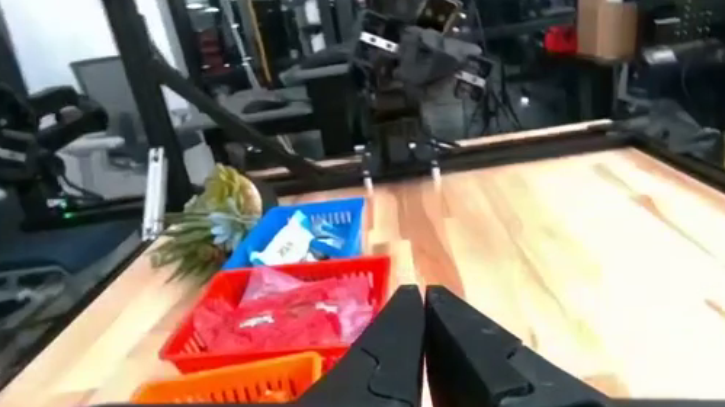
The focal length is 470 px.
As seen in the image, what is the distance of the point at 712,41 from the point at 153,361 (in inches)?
102.11

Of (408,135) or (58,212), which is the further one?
(58,212)

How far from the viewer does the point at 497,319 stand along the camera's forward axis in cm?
37.9

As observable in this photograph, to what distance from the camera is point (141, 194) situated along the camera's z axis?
852 mm

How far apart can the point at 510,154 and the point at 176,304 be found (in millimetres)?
534

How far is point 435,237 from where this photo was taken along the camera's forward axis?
54.1cm

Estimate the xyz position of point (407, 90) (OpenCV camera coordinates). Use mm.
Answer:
(66, -163, 693)

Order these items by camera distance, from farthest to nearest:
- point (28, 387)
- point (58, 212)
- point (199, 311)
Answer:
point (58, 212), point (28, 387), point (199, 311)

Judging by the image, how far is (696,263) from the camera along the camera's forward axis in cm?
40.2

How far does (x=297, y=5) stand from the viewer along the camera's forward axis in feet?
8.110

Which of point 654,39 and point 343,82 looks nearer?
point 343,82

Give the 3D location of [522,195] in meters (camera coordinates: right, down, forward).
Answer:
(0.212, -0.010, 0.615)

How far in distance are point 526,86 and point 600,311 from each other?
3.401m

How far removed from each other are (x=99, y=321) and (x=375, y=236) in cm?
31.0

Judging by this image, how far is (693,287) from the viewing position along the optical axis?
372 mm

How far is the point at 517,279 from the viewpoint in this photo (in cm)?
43.0

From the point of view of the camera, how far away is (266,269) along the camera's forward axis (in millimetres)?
405

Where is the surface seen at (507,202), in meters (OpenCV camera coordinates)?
(0.188, -0.001, 0.603)

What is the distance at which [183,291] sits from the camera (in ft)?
1.708

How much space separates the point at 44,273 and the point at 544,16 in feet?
10.969

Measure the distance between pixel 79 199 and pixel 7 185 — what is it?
0.114 metres

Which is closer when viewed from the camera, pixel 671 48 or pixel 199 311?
pixel 199 311

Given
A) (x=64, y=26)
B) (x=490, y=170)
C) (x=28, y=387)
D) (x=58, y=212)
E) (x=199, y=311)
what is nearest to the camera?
(x=199, y=311)
